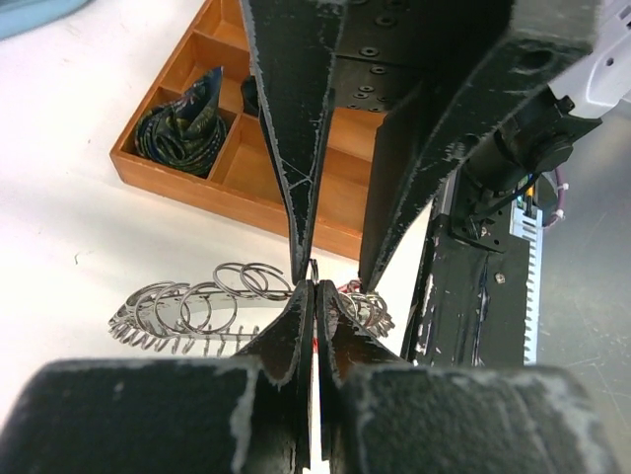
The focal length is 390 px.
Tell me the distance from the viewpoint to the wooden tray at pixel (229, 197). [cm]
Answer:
34.5 cm
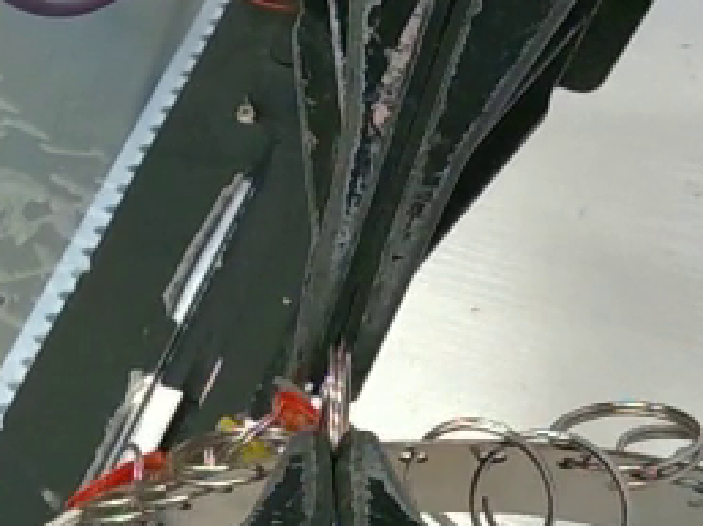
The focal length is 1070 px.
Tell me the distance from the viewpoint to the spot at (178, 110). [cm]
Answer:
48.0 cm
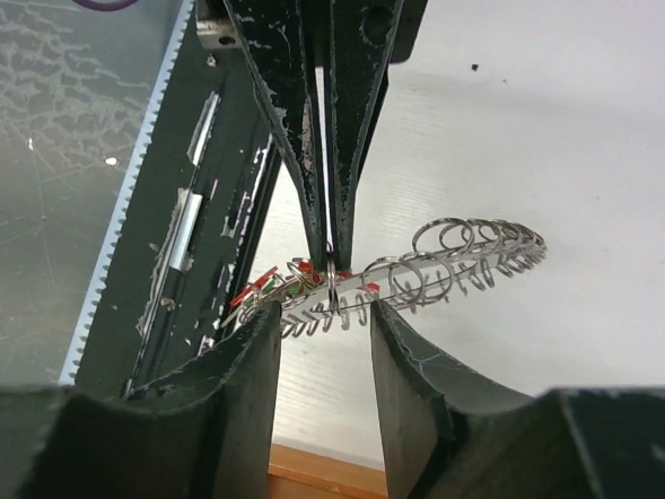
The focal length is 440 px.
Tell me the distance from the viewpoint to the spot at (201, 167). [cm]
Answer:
40.3 cm
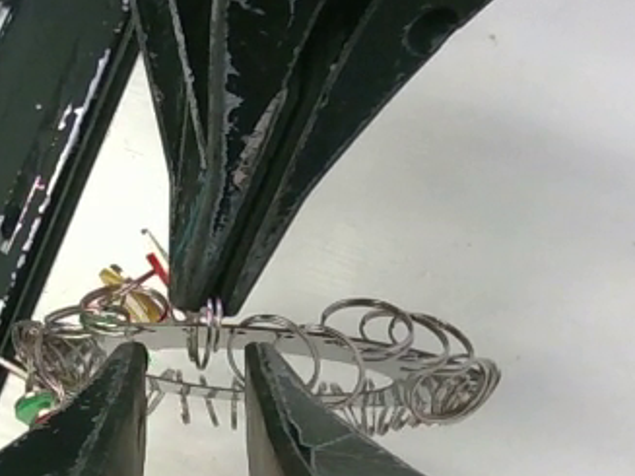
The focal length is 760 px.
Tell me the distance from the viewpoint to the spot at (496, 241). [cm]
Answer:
38.7 cm
